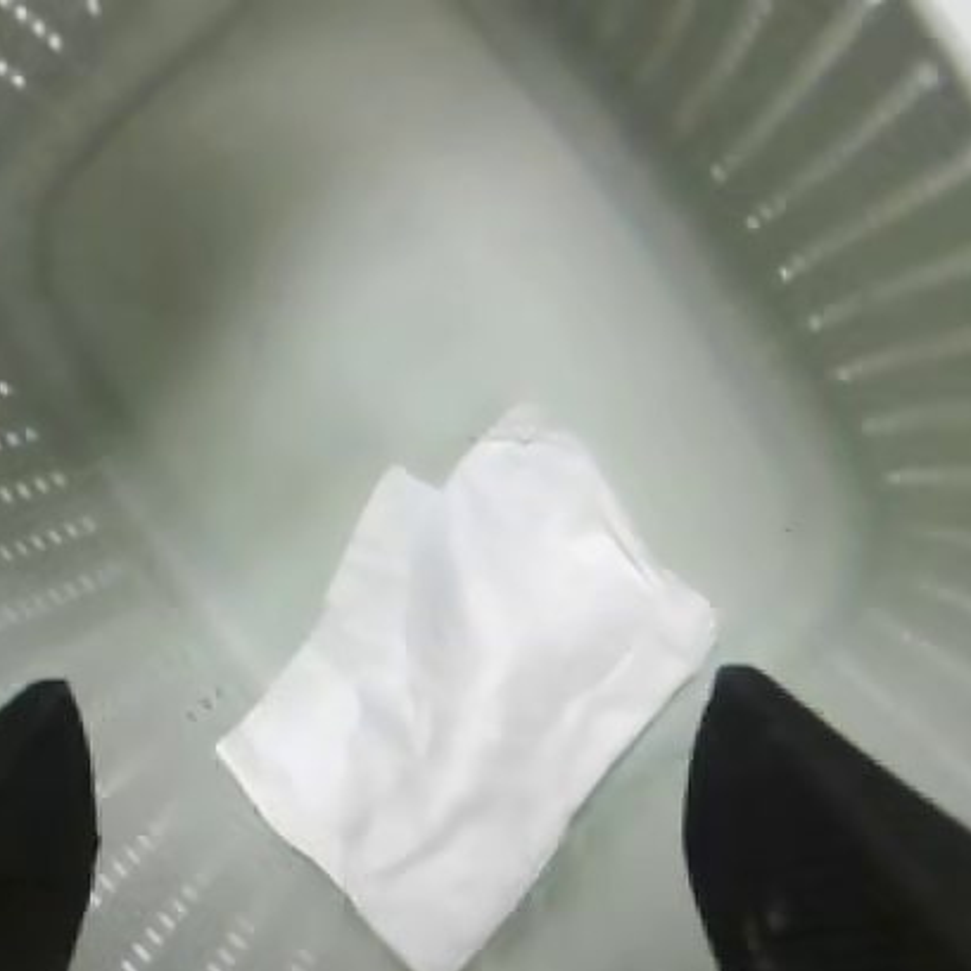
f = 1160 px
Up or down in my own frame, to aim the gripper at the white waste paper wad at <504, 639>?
down
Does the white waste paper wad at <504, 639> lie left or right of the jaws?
right
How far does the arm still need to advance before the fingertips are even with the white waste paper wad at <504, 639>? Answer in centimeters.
14.6 cm
